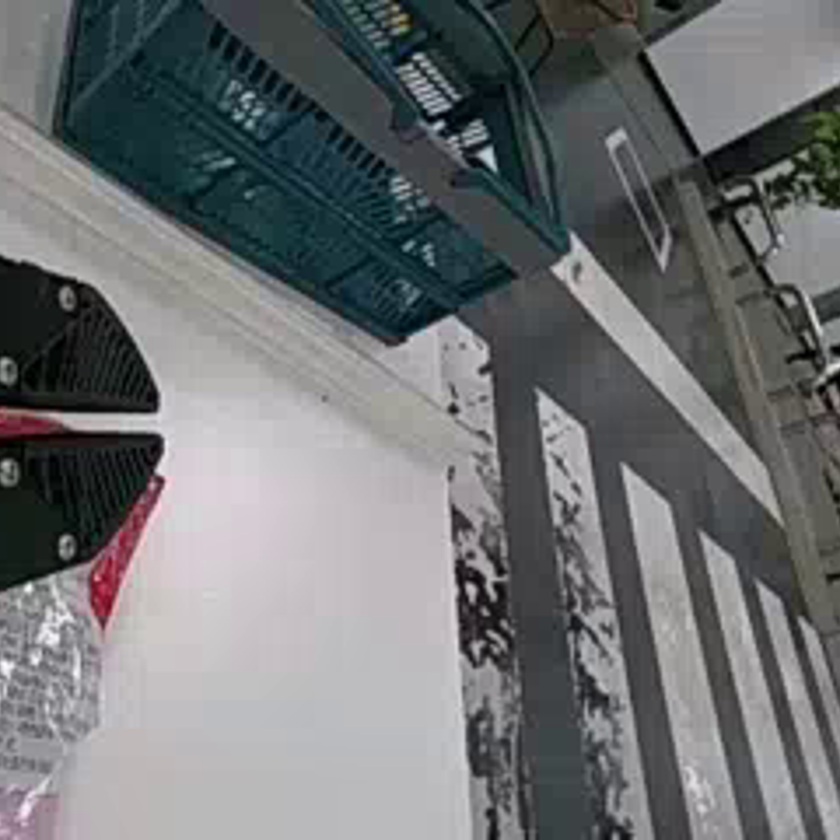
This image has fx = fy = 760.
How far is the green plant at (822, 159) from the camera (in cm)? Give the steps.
True span ~ 87.6 cm
Endpoints: (822, 113), (822, 204)
Apparent span = 204 - 113 = 91 px
Depth = focal length * true span / apparent span = 760 * 87.6 / 91 = 731.6 cm
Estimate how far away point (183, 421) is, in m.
0.408
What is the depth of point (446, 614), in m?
0.534
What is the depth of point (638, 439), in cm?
366.6
